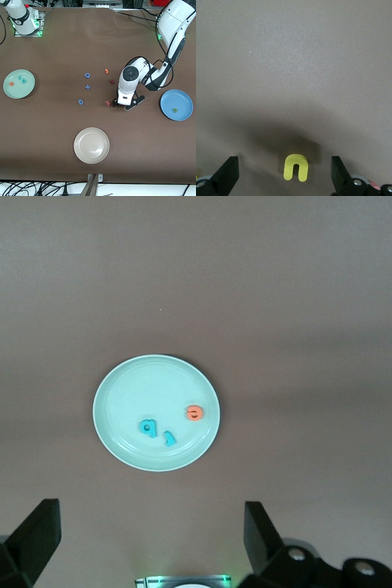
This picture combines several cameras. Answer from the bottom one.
Is point (297, 332) set back farther from the camera than point (167, 486)? Write 1 for yes and 0 for no. 0
Q: distance between the green plate at pixel (127, 388) and point (167, 486)? [cm] No need to be exact. Roughly 20 cm.
Quick one: depth of the green plate at pixel (127, 388)? [cm] No need to be exact. Roughly 49 cm.
From this vantage point, how far off is point (7, 545)? [cm] No need to be exact. Roughly 11 cm.
From the camera, how far is point (234, 508)? [cm] No need to be exact. Roughly 58 cm.
Compare the depth of point (184, 430) and point (264, 525). Which is farther? Point (184, 430).
Is it more than 29 cm from the camera to point (262, 285)? Write 1 for yes and 0 for no. 1
